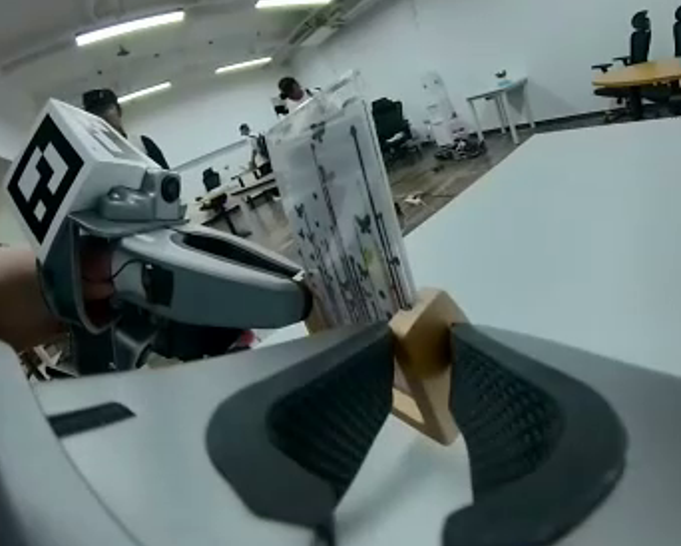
What is the Euclidean distance between the surface at column 433, row 92 and the surface at column 437, row 202? Use a full sentence. The distance of the surface at column 433, row 92 from the surface at column 437, row 202 is about 8.9 ft.
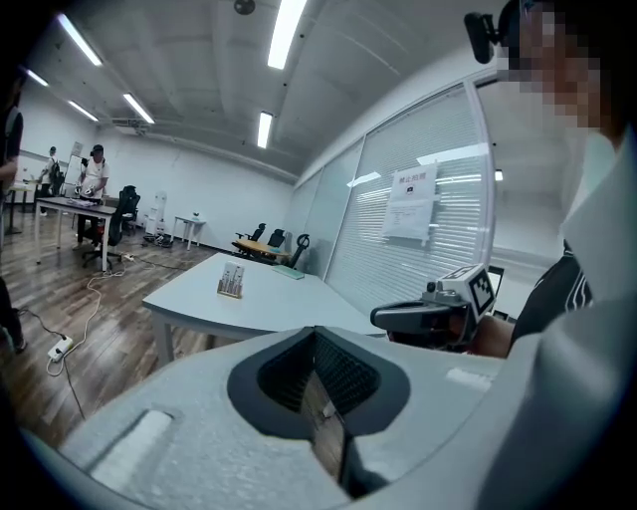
What is the Euclidean distance between the surface at column 451, row 232 and the surface at column 397, row 134? Use a full sentence. The distance of the surface at column 451, row 232 from the surface at column 397, row 134 is about 3.3 ft.
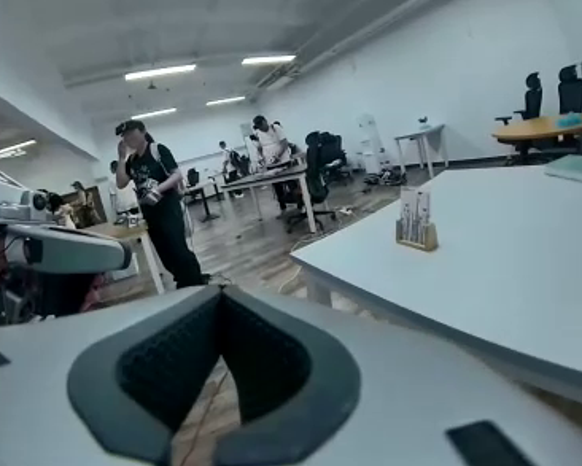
What is the Euclidean distance between the surface at column 220, row 264 and the surface at column 156, row 69? Use a full sentence. The distance of the surface at column 220, row 264 from the surface at column 156, row 69 is about 11.1 ft.
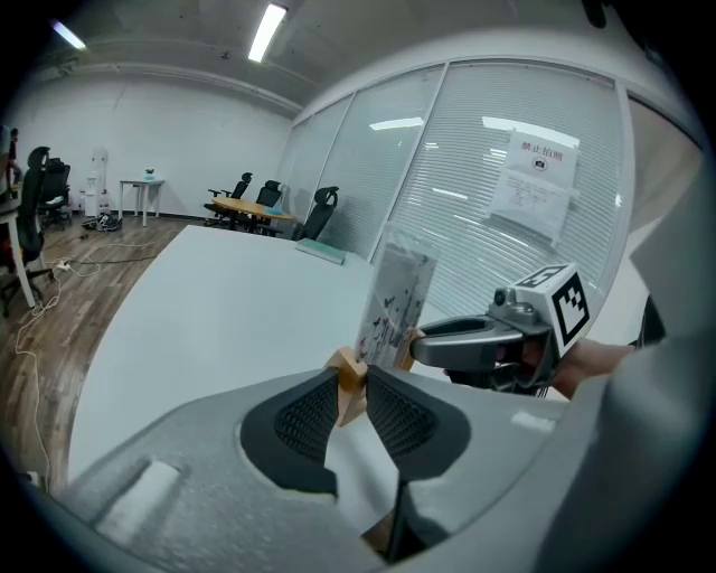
What is the Euclidean distance between the surface at column 264, row 195 and the surface at column 299, row 226? Use a full sentence. The distance of the surface at column 264, row 195 from the surface at column 299, row 226 is about 7.8 ft.
